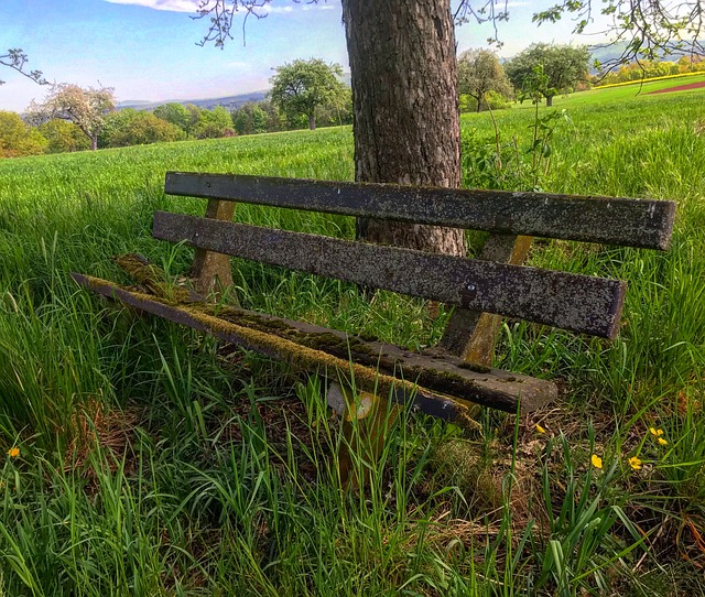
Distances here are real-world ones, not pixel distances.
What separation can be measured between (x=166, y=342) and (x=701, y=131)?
7.91 metres

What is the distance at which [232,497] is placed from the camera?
176 cm

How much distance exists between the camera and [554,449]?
2.21m

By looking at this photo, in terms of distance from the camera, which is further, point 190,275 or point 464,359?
point 190,275

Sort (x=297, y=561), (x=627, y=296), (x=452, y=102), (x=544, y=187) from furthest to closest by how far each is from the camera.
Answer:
1. (x=544, y=187)
2. (x=452, y=102)
3. (x=627, y=296)
4. (x=297, y=561)

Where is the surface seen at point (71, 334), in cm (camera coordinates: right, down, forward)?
(-132, 17, 259)

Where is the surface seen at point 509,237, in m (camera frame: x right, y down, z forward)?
(0.57, -0.22, 2.02)

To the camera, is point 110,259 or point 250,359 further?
point 110,259

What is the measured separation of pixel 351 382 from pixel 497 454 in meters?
0.72

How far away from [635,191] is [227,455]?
3.88 m

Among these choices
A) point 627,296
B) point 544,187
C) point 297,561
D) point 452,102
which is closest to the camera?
point 297,561

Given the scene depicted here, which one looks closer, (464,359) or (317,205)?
(464,359)

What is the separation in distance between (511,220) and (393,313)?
1.13 metres

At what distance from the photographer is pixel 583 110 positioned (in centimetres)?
2269

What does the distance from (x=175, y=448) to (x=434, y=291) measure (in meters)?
1.21

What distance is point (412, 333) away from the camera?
2.83m

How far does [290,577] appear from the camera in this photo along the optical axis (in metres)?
1.49

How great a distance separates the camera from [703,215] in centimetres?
365

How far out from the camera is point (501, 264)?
190 cm

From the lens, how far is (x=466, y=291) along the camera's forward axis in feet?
6.57

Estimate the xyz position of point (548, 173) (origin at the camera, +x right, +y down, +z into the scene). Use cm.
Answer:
(173, -110, 487)

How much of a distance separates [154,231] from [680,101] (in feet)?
72.2

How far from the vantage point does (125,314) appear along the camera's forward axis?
298cm
